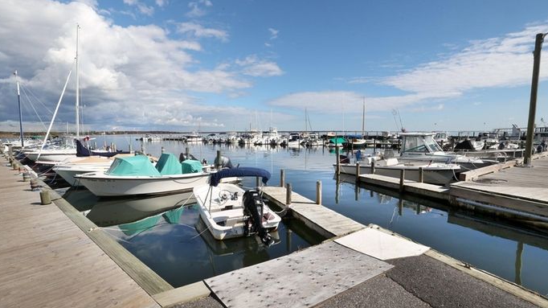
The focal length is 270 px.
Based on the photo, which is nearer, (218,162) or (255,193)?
(255,193)

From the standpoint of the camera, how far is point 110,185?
49.5ft

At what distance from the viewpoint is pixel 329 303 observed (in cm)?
460

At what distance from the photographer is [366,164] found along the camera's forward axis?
2349 cm

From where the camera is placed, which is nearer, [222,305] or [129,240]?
[222,305]

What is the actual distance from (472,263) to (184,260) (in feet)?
29.0

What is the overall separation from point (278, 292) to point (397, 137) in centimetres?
8036

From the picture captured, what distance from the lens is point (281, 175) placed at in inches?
680

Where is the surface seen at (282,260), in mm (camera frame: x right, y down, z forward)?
(187, 2503, 6364)

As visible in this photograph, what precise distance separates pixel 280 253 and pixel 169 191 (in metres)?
10.1

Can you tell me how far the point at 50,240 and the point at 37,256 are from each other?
1.11 metres

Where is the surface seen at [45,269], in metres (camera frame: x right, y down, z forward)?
(-4.79, 2.43, 5.48)

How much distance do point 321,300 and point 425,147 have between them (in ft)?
67.6

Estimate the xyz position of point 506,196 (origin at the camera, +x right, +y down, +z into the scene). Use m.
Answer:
(9.35, 1.73, 11.30)

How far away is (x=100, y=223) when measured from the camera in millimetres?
12158

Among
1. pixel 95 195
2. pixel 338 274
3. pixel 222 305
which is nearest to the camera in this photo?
pixel 222 305

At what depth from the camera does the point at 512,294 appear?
489 cm

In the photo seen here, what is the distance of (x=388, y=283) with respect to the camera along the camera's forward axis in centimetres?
521

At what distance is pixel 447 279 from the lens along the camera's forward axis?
5362 mm

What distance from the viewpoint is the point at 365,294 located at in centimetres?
484

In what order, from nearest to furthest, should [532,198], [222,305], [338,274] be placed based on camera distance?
[222,305] < [338,274] < [532,198]

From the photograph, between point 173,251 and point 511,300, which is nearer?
point 511,300

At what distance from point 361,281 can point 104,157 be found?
879 inches
